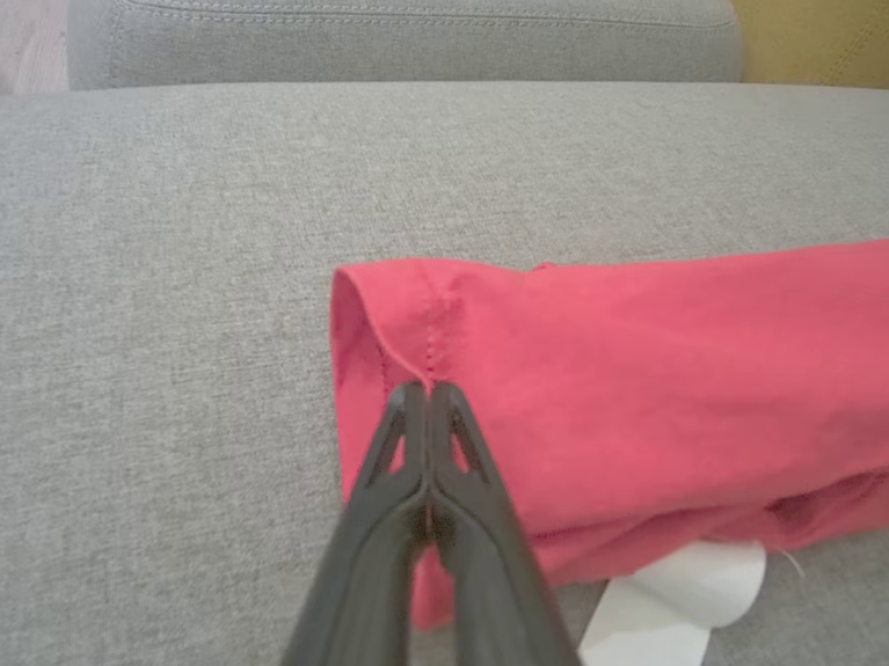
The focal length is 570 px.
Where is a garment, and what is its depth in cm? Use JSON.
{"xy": [736, 396], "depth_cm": 11.8}
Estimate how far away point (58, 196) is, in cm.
18.7
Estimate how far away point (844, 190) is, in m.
0.250
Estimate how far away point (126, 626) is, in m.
0.114
